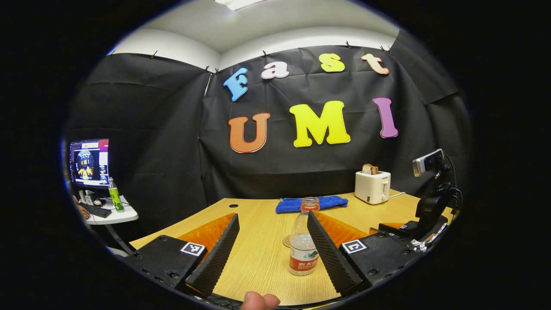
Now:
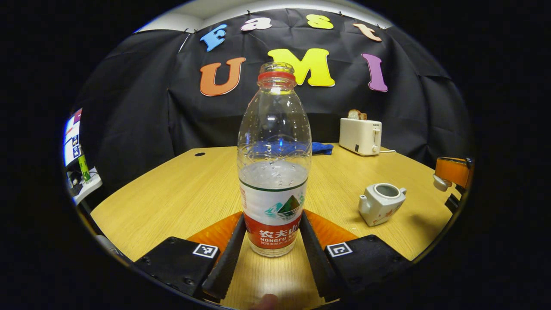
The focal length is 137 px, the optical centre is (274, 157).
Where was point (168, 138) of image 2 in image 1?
[200, 185]
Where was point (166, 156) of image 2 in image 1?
[198, 201]
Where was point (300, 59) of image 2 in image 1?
[319, 116]
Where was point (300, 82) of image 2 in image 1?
[320, 141]
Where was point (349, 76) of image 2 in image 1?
[363, 128]
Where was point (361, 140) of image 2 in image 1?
[372, 192]
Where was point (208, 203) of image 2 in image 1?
[252, 252]
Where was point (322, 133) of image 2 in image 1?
[340, 185]
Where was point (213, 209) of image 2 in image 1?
[257, 256]
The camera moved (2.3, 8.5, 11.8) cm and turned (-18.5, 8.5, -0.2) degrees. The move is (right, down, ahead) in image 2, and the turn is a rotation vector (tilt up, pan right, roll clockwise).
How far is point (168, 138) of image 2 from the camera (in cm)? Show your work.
In image 1: (200, 185)
Lens distortion: too large to triangulate
Depth ≈ 68.1 cm
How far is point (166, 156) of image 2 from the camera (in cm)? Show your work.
In image 1: (198, 201)
Lens distortion: too large to triangulate
Depth ≈ 68.5 cm
